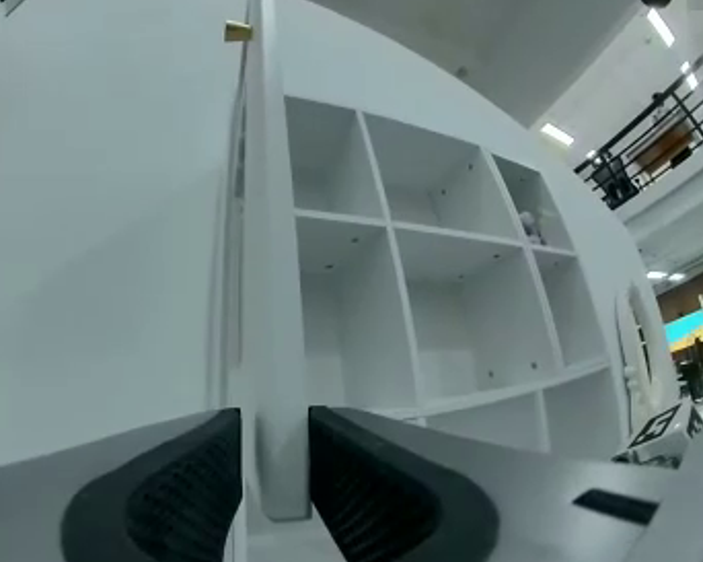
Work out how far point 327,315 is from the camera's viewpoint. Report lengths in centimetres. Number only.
72.0
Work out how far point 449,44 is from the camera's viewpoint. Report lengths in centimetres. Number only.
430.7
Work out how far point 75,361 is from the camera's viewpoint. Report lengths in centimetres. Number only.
44.9
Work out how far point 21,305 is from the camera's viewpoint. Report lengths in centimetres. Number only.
41.9
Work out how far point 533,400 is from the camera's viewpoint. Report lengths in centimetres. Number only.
96.2
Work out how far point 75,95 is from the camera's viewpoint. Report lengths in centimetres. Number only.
62.9
